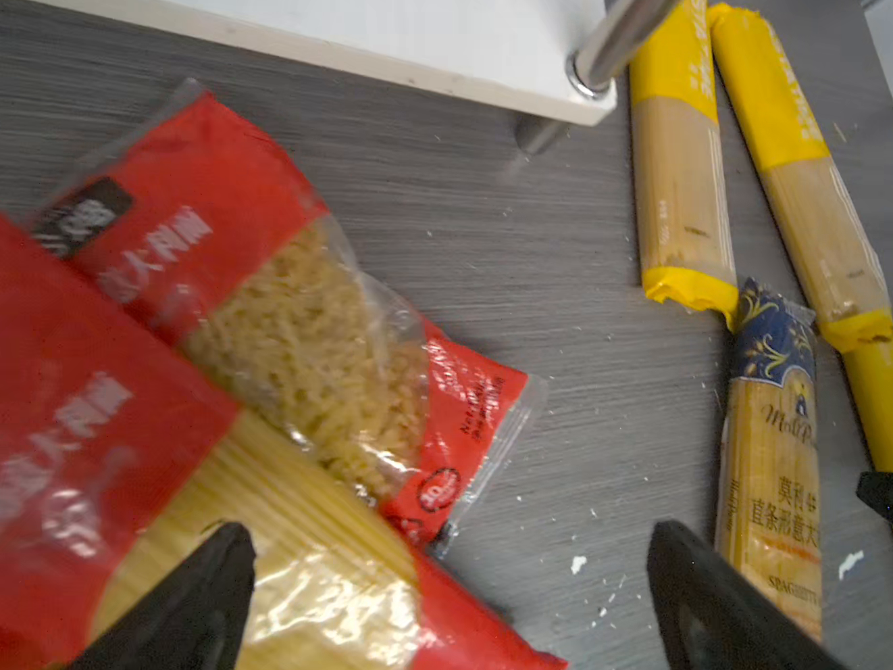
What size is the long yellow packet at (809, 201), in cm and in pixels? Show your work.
True size: about 29.5 cm
Opposite edges: (730, 7), (867, 341)
Size in the image = sqrt((867 - 730)^2 + (341 - 7)^2) = 361 px
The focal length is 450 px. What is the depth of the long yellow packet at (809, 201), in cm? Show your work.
Distance = focal length * true size / size in the image = 450 * 29.5 / 361 = 36.8 cm
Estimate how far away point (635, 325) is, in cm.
31.7
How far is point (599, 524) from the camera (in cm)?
27.0
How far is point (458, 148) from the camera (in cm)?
29.9
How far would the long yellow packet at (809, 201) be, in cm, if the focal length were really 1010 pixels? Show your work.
Distance = focal length * true size / size in the image = 1010 * 29.5 / 361 = 82.5 cm
